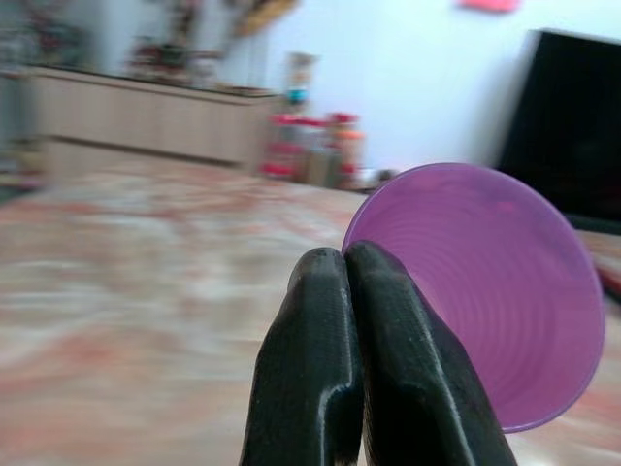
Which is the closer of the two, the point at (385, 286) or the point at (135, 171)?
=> The point at (385, 286), by the look of it.
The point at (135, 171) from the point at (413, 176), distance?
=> Around 83.0 cm.
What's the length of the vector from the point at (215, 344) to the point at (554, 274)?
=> The distance is about 27.6 cm.
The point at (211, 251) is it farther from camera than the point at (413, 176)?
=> yep
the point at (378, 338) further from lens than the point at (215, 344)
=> nope
